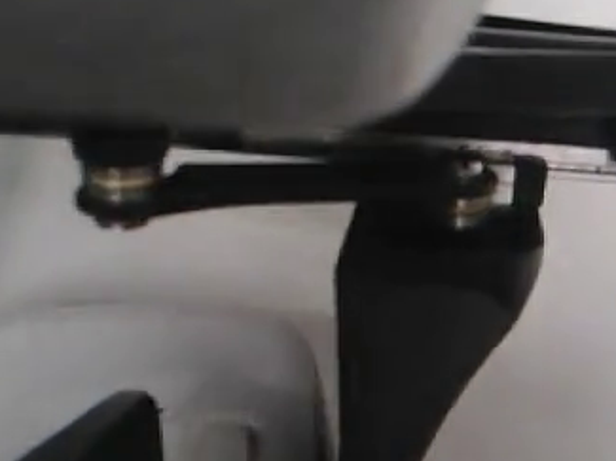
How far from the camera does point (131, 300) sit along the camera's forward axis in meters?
0.20

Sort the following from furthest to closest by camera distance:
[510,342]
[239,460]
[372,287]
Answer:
[510,342] > [239,460] > [372,287]

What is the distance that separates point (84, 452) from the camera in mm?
98

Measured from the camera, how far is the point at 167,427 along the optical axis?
0.486 feet

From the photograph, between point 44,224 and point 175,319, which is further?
point 44,224

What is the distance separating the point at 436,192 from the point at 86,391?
0.07 metres

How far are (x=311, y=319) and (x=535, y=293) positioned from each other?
45 mm

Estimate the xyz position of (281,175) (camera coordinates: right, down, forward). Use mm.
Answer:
(-3, -6, 109)

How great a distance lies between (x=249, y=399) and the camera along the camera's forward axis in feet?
0.50

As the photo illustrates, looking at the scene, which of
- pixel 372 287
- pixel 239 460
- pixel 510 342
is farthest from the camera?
pixel 510 342

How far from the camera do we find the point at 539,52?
0.11 m

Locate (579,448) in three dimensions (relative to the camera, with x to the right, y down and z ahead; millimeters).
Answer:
(50, 40, 168)

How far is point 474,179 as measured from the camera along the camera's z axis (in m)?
0.11

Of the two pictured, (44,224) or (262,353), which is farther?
(44,224)

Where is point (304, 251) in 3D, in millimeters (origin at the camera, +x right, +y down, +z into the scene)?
(-1, 4, 196)

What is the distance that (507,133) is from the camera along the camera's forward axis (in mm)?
112

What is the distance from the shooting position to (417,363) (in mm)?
117

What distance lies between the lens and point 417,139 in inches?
4.37

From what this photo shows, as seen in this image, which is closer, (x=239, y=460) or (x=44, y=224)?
(x=239, y=460)

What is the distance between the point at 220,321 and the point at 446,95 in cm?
7.1

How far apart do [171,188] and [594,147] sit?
52 mm

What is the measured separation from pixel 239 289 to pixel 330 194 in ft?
0.29
